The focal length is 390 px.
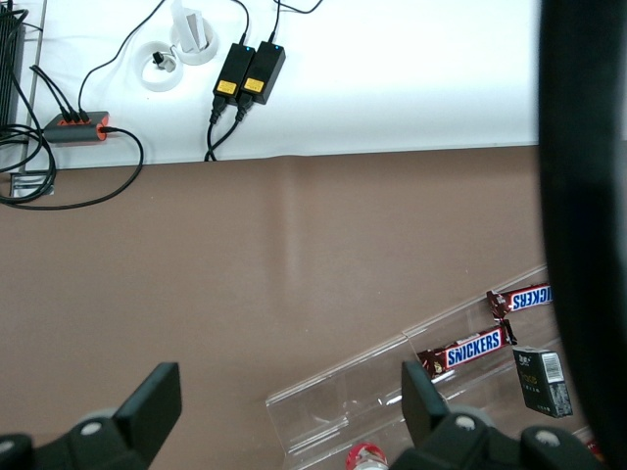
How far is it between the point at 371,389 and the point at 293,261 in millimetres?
214

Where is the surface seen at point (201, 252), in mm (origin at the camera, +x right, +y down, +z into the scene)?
(-183, 31, 600)

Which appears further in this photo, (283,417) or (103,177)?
(103,177)

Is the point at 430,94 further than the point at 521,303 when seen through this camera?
Yes

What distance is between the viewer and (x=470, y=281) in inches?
23.03

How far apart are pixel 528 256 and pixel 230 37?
60.6 centimetres

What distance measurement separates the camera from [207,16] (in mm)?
689

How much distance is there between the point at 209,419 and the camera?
1.783 ft

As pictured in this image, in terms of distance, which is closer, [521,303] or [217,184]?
[521,303]

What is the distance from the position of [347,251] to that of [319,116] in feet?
0.76

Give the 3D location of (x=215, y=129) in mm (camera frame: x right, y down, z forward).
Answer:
(-172, -169, 641)

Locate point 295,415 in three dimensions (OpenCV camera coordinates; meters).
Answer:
(-0.034, 0.255, 0.542)

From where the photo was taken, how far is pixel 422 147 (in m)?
0.66

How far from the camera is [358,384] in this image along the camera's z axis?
54.8 centimetres

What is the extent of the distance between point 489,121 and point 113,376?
2.303ft

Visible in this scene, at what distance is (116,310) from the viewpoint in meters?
0.58

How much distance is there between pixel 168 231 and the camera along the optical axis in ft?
2.01

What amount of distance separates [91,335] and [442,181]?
0.59 m

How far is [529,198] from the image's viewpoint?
0.62 meters

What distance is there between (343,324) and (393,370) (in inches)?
3.86

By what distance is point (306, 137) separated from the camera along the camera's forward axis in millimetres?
652
